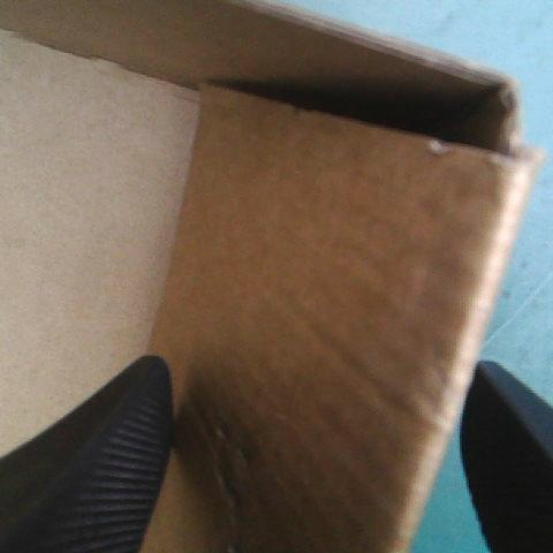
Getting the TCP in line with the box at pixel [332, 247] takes 0 centimetres right and 4 centimetres up.
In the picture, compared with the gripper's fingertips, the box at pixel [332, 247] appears higher.
